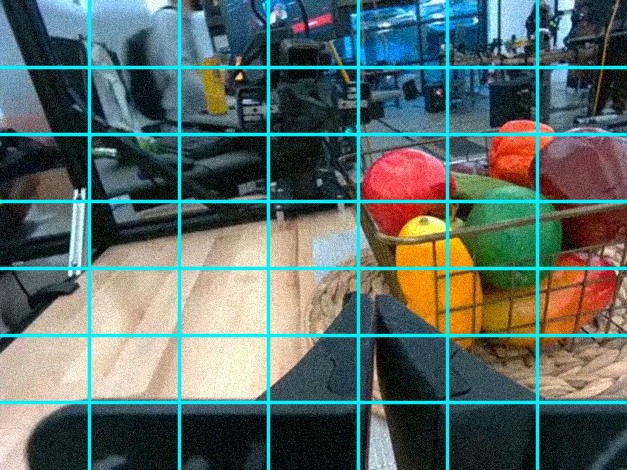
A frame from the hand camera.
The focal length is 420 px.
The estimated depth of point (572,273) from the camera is 11.5 inches.
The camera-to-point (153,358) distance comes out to 16.5 inches.
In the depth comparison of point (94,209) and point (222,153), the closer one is point (94,209).
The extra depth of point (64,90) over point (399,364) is 23.2 inches.
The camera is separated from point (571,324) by 11.8 inches.
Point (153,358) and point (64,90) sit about 18.8 inches from each other.
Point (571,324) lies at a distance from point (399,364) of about 11.2 inches.
